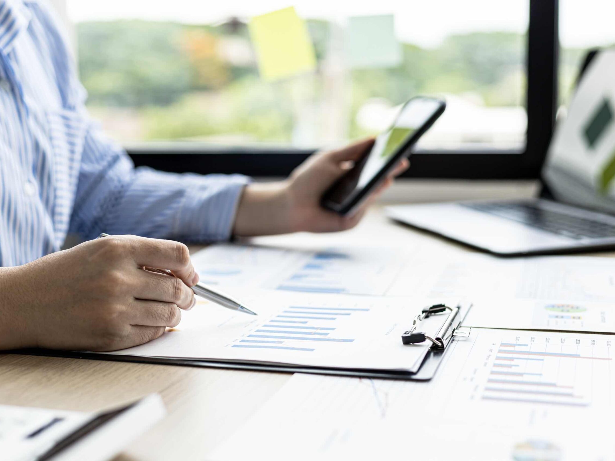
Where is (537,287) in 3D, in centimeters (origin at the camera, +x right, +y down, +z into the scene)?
(24, 6, 72)

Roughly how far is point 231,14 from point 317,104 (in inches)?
10.0

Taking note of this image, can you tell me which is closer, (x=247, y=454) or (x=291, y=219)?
(x=247, y=454)

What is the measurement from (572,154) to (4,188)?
2.87 ft

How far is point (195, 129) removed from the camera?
149 centimetres

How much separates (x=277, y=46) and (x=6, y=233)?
2.45 feet

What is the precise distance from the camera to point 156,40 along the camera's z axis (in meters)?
1.48

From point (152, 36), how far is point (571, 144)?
0.88 metres

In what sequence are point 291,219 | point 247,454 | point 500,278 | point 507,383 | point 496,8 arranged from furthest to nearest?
point 496,8 → point 291,219 → point 500,278 → point 507,383 → point 247,454

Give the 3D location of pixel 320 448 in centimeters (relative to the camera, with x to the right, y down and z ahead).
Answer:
(1, 12, 38)

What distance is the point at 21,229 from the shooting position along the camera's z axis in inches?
32.4

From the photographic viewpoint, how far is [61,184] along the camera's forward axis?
3.03ft

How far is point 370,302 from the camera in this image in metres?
0.67

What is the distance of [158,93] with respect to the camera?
150 centimetres

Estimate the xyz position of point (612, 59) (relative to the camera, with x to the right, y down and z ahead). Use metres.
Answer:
(0.49, -0.28, 1.12)

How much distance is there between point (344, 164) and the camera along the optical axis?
104 centimetres

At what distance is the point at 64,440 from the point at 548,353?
0.35m

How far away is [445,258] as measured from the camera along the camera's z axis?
872mm

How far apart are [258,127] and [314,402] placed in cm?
107

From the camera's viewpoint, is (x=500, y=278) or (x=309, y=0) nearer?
(x=500, y=278)

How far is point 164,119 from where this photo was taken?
1.50m

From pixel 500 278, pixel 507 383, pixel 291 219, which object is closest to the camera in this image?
pixel 507 383

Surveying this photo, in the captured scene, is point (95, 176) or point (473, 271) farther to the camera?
point (95, 176)
